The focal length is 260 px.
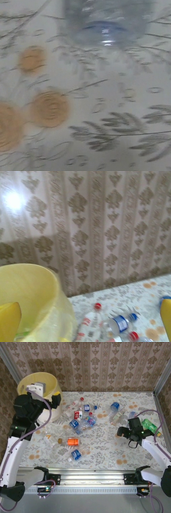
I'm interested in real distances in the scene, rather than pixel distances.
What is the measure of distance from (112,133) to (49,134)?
0.044m

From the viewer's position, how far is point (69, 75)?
0.625ft

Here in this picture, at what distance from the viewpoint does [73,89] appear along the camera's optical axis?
189mm

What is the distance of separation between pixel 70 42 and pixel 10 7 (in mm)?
54

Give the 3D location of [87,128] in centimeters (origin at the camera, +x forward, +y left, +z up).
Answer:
(18.5, -0.1, -3.0)

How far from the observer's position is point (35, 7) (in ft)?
0.650

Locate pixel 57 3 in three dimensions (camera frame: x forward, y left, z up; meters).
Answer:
(0.198, 0.021, 0.060)

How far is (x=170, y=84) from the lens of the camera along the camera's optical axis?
0.188 m

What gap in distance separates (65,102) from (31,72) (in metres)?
0.033

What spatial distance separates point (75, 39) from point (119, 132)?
0.240 ft

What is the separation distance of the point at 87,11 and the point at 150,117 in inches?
3.38

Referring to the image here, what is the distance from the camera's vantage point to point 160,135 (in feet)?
0.603

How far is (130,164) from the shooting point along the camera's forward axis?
0.182 meters

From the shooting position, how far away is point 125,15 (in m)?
0.195

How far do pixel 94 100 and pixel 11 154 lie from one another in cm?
7.2

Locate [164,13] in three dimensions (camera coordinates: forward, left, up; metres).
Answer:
(0.195, -0.052, 0.048)

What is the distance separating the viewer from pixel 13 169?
182 mm

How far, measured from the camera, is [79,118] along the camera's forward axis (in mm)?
186
